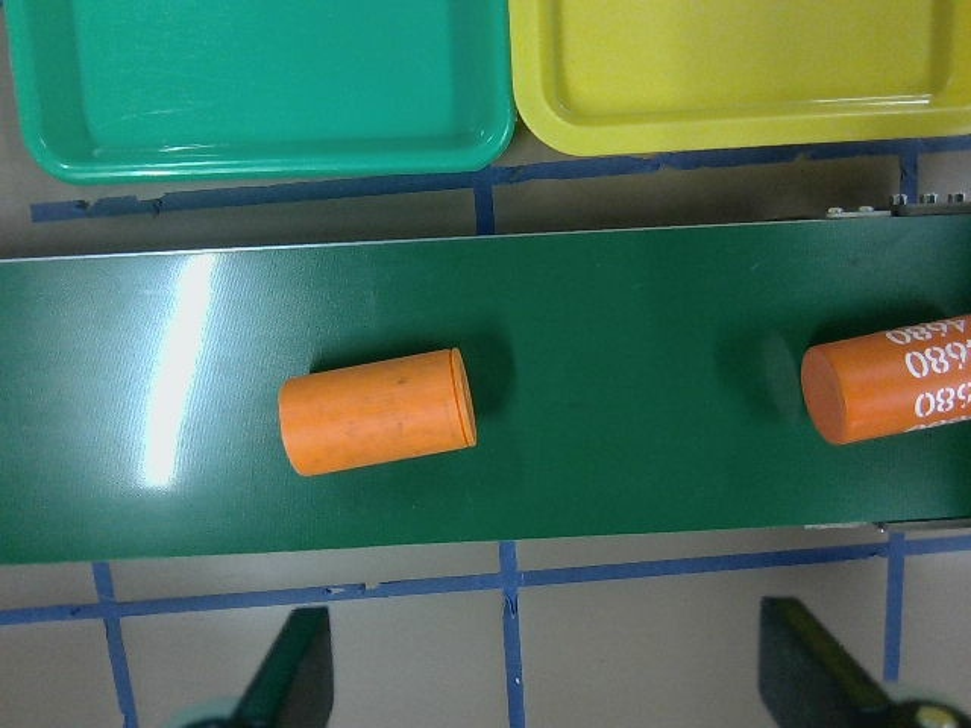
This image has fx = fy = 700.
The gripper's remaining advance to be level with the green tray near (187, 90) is 232 mm.
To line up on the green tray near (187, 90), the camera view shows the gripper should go up.
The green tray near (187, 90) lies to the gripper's left.
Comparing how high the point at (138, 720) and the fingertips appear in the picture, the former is lower.
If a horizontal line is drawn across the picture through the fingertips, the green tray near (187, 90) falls above it.
